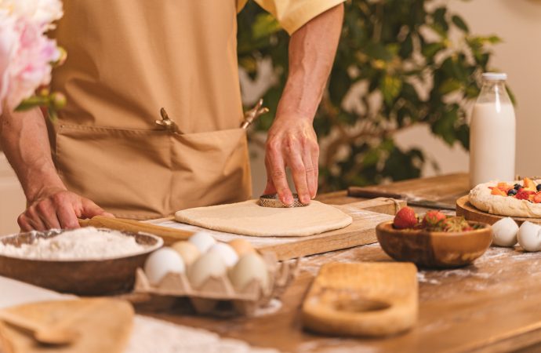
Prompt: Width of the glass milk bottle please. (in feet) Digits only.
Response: 0.3

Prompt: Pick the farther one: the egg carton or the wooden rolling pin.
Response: wooden rolling pin

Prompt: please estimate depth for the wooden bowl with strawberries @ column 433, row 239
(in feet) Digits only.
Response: 5.3

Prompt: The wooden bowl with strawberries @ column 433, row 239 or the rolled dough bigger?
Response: rolled dough

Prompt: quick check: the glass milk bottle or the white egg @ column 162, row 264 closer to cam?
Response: white egg

